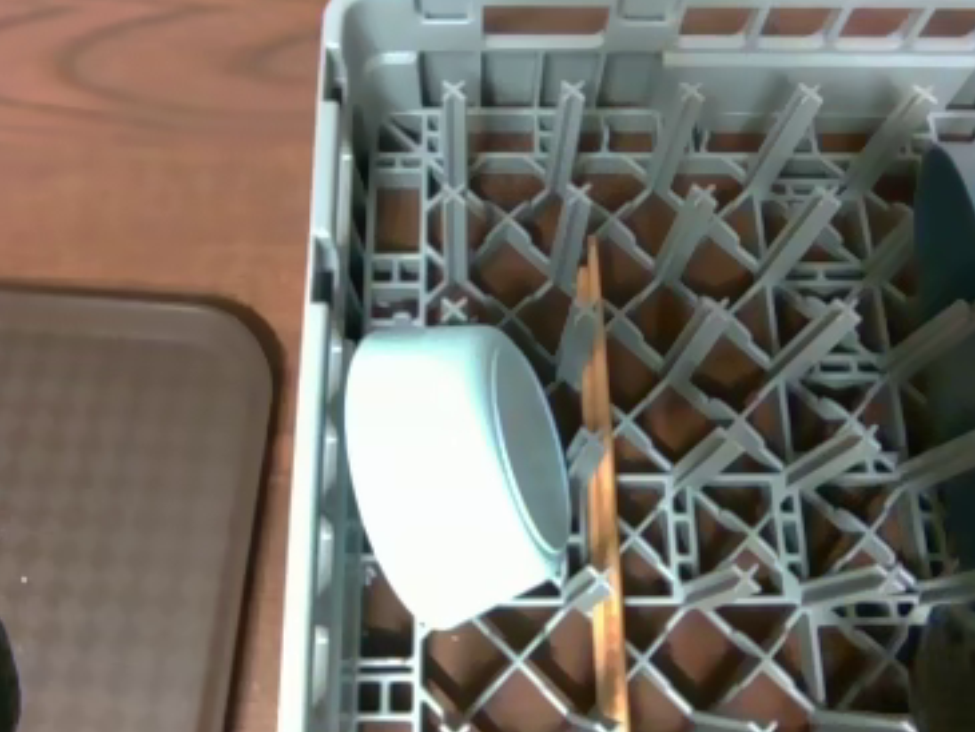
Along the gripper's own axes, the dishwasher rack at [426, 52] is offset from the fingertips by 0.026 metres left, 0.034 metres up and 0.384 metres forward.
